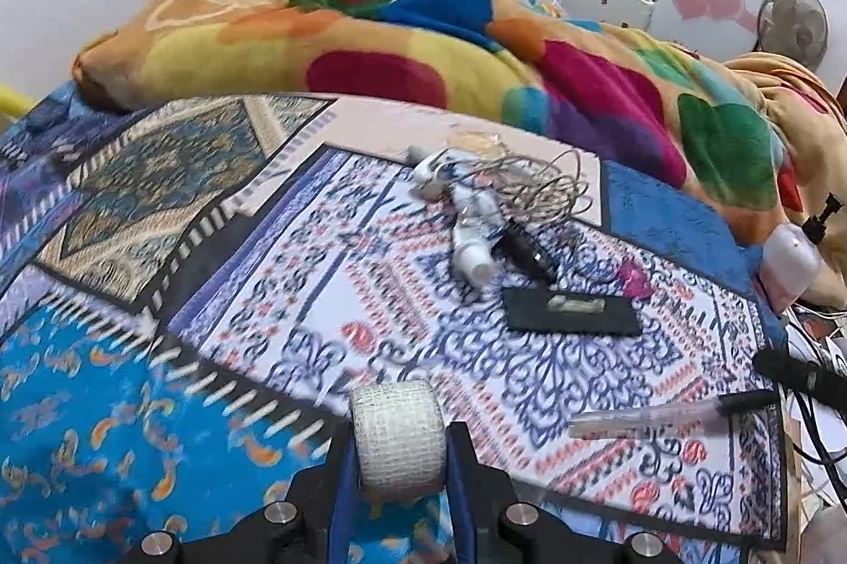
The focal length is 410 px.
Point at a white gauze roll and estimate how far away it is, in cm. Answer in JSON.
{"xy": [400, 433], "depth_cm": 10.8}
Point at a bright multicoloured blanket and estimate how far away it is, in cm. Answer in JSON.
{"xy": [561, 84], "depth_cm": 32.9}
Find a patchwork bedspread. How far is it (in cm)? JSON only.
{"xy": [130, 321], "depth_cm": 16.9}
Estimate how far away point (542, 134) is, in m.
0.339
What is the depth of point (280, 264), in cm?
19.4
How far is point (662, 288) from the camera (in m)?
0.210
